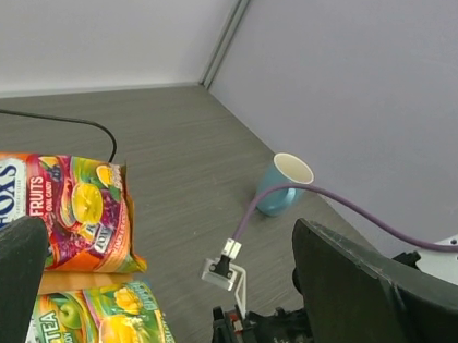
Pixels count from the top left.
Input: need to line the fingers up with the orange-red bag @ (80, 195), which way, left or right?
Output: left
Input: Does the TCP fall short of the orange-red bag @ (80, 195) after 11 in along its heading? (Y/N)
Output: N
